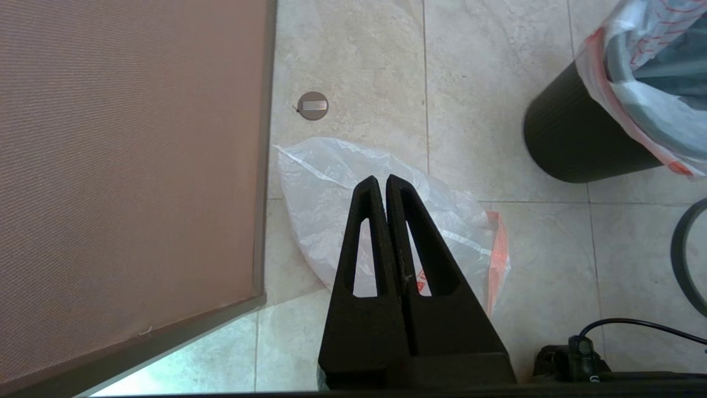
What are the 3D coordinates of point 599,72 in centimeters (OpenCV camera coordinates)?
(30.7, -16.2, 44.6)

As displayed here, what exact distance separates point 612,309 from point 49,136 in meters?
0.82

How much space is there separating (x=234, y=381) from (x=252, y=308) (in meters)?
0.15

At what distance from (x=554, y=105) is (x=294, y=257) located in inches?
19.90

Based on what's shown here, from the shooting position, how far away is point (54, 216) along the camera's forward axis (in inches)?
8.61

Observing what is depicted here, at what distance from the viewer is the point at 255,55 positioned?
59.9cm

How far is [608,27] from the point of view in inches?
17.18

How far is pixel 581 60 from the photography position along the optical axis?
47.4 centimetres

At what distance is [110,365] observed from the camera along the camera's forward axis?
10.44 inches

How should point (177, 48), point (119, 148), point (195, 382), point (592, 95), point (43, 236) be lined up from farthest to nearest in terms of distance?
point (195, 382)
point (592, 95)
point (177, 48)
point (119, 148)
point (43, 236)

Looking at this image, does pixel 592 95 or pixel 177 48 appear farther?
pixel 592 95

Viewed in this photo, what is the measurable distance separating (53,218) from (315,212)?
1.090ft

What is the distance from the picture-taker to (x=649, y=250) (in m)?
0.67

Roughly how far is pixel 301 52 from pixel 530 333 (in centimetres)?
68.7

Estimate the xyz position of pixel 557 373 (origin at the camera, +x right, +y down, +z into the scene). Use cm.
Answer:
(31.2, 26.0, 54.6)

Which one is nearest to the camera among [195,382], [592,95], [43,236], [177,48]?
[43,236]

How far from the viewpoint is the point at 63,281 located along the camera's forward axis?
22.7 cm

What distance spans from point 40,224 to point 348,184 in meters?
0.38

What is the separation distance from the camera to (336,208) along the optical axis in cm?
54.0

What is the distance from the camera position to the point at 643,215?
0.68 meters

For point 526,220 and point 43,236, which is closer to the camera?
point 43,236

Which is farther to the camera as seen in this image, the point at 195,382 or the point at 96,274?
the point at 195,382

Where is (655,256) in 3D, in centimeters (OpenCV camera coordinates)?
(56.3, 10.0, 66.5)
